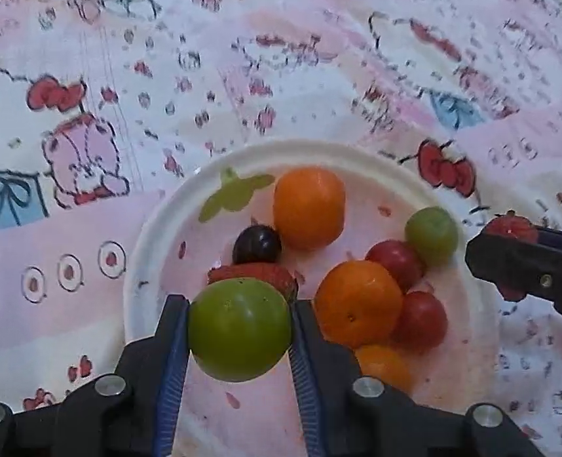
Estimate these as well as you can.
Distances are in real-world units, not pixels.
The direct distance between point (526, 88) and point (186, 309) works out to 37.9 cm.
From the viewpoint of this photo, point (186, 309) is 11.1 cm away.
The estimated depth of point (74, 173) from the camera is 19.5 cm.
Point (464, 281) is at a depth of 22.1 cm.
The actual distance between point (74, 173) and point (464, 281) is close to 22.9 cm.
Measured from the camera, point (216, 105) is 24.6 cm away.
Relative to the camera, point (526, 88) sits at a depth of 32.5 cm.
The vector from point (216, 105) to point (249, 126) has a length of 2.6 cm.
